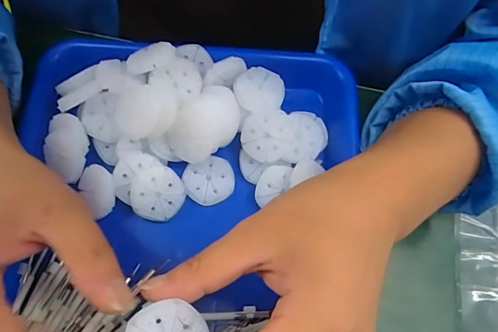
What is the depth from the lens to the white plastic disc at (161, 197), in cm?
28.2
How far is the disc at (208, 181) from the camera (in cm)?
29.3
